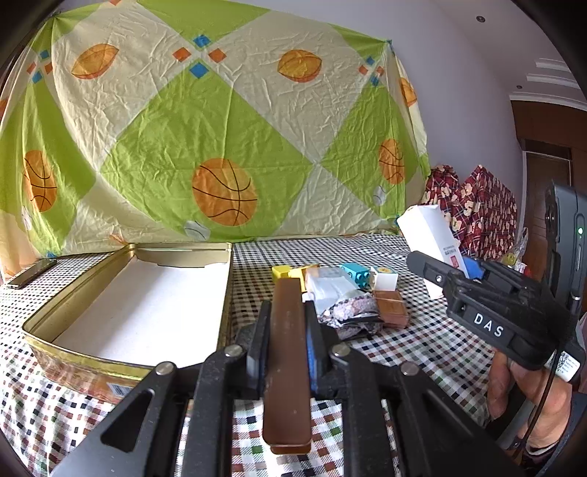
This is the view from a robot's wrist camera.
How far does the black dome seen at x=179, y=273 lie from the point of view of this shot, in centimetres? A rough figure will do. I don't see any black dome in this image.
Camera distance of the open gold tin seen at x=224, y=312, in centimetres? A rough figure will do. 17 centimetres
